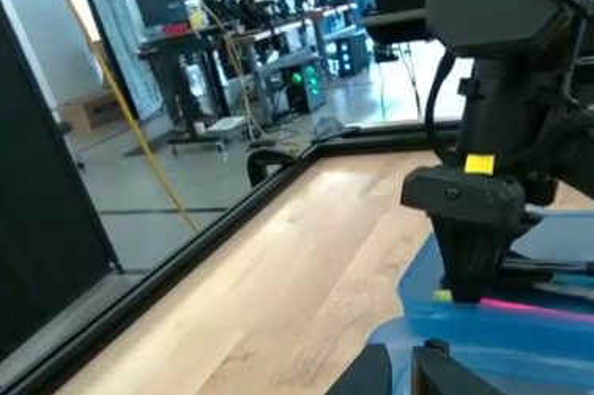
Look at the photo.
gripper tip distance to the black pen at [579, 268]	0.30 m
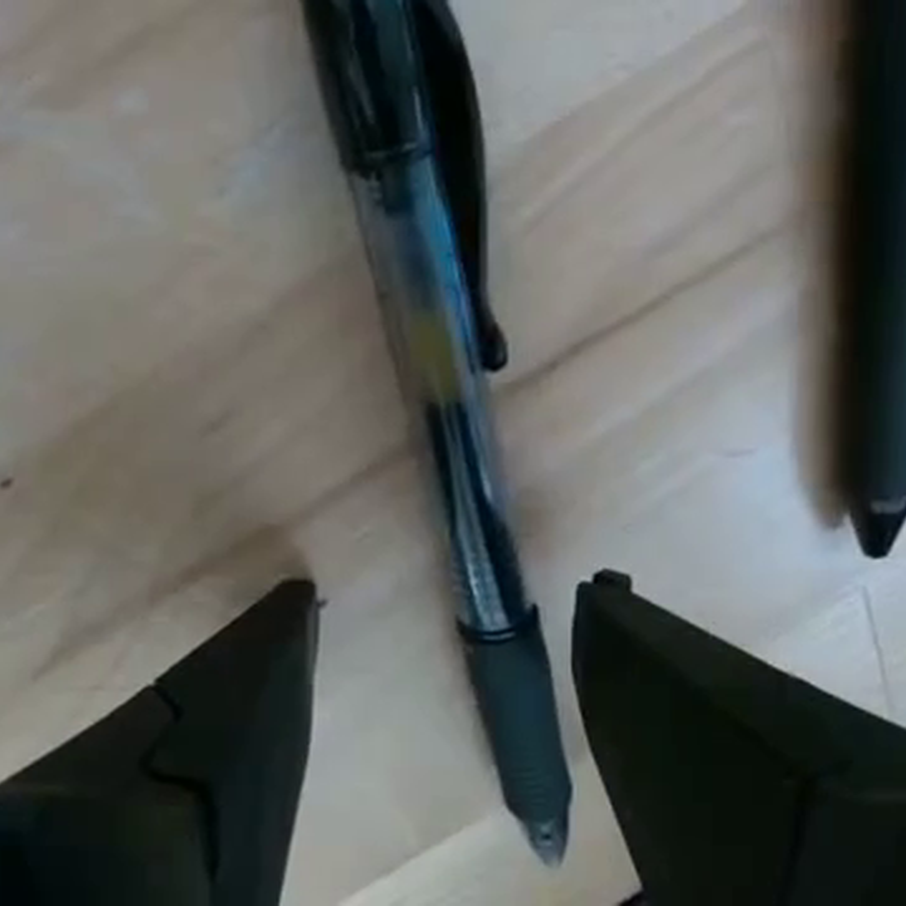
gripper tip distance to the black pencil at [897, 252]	0.07 m
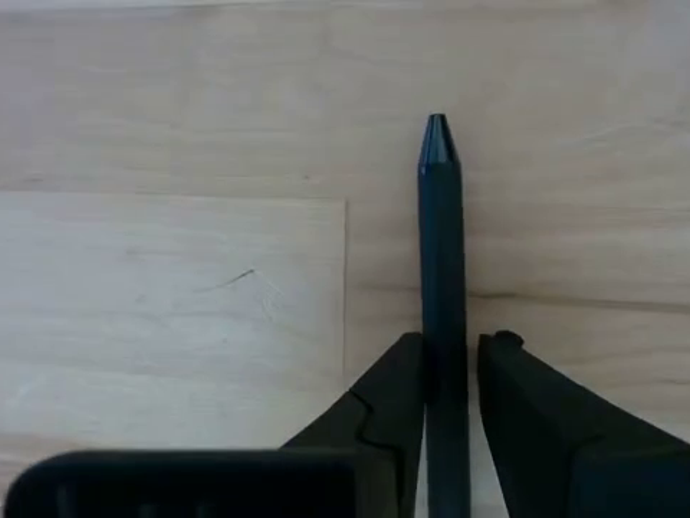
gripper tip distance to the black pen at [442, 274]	0.02 m
